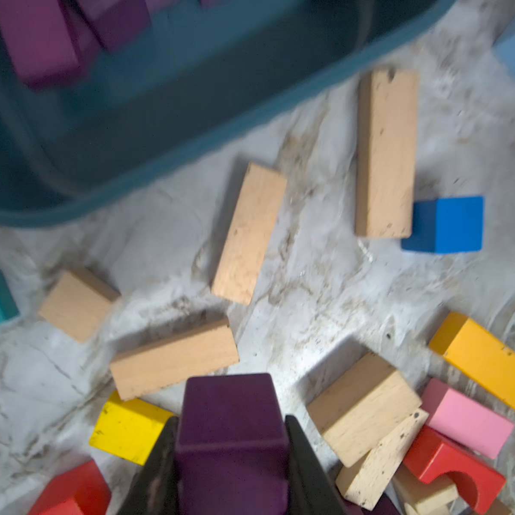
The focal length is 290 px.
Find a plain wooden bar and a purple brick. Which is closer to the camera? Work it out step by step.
Plain wooden bar: at (389, 88), depth ≈ 15.7 cm
Purple brick: at (231, 440), depth ≈ 7.4 cm
Comparison: 7.4 < 15.7
Closer to the camera: purple brick
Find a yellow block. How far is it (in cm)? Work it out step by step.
Position in the image: (469, 347)
Edge pixels: (480, 385), (508, 347)
Span in the image = √((508 - 480)² + (385 - 347)²) = 47 px
Real span ≈ 2.9 cm
Depth = focal length × real span / span in the image = 290 × 2.9 / 47 = 17.9 cm
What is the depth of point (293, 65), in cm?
16.4
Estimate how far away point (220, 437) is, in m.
0.075
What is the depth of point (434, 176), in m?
0.182
